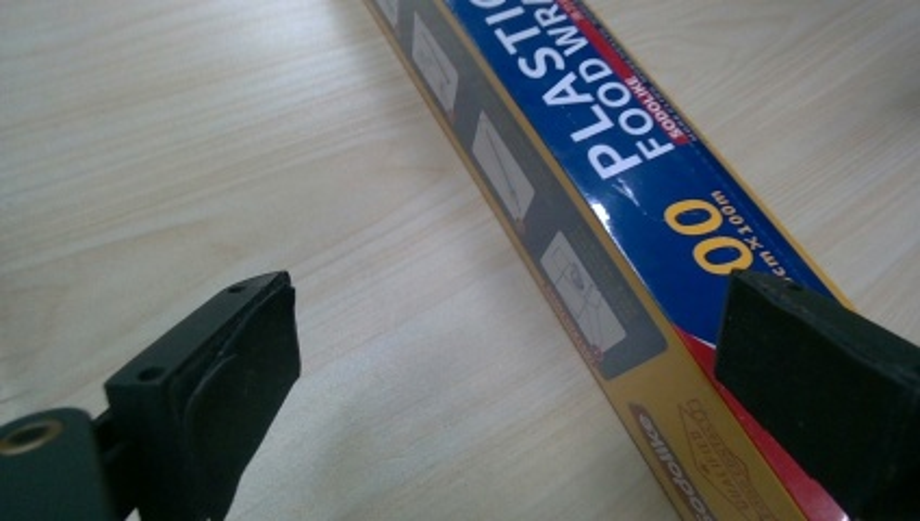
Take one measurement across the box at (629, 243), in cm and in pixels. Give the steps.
Actual span ~ 6.8 cm
Opposite edges: (545, 296), (737, 178)
Span in the image = sqrt((737 - 545)**2 + (296 - 178)**2) = 225 px
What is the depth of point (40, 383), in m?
0.14
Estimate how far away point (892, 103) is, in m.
0.25
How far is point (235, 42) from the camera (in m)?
0.20
